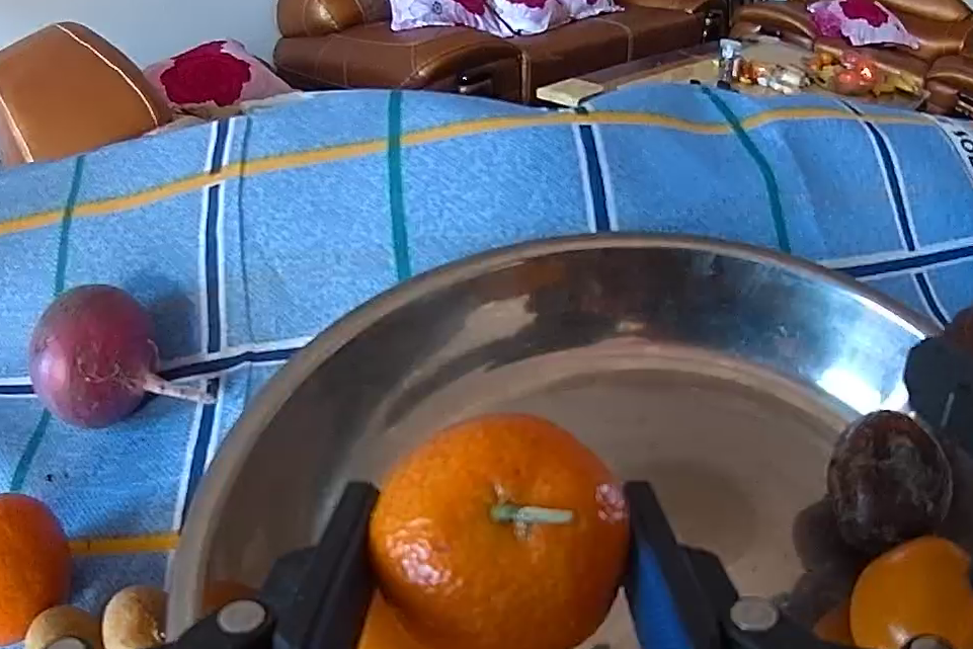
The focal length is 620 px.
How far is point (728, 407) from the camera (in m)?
0.197
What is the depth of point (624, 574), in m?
0.100
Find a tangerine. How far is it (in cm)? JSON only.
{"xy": [495, 529], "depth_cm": 9.1}
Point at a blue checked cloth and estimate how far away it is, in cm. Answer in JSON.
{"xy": [253, 228], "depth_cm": 23.3}
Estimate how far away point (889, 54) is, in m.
2.350
